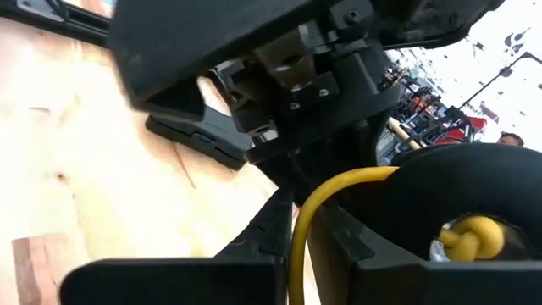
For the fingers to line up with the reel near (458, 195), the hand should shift 2 inches right.
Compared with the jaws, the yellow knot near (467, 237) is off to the right.
